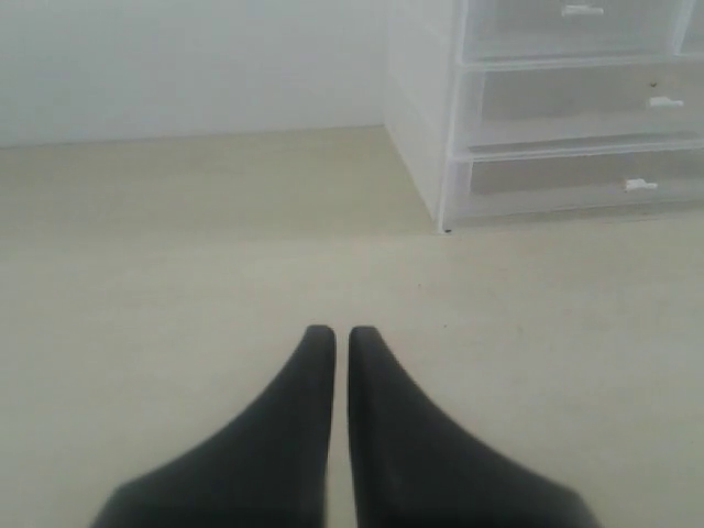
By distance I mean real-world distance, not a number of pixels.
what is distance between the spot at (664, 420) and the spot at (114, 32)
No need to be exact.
~62 centimetres
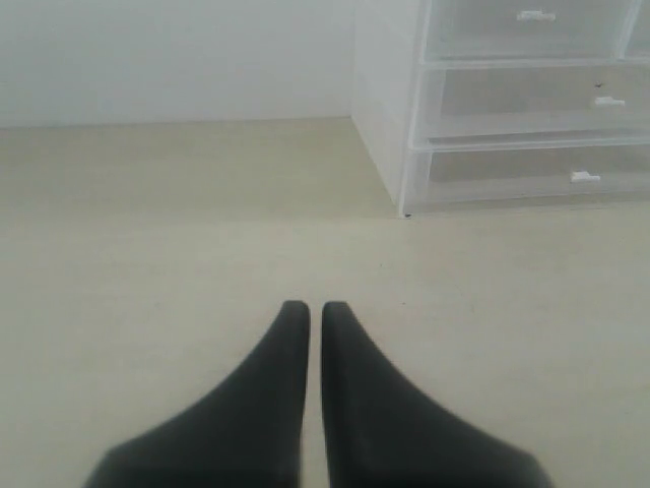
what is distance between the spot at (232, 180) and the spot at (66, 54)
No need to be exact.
~27 centimetres
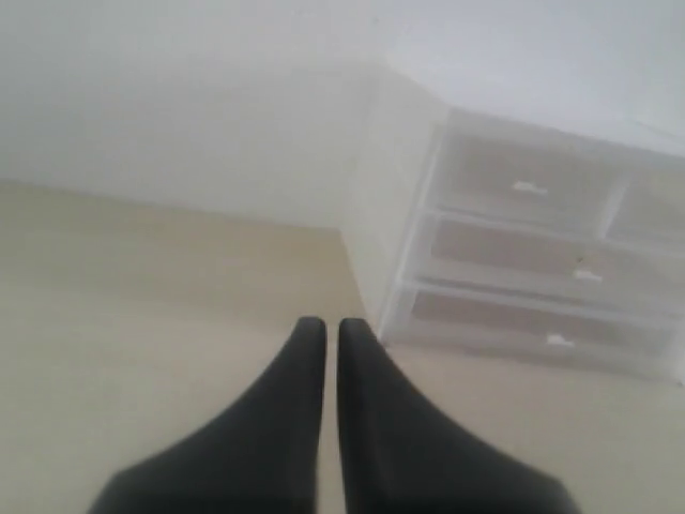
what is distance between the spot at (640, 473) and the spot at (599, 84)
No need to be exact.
~48 centimetres
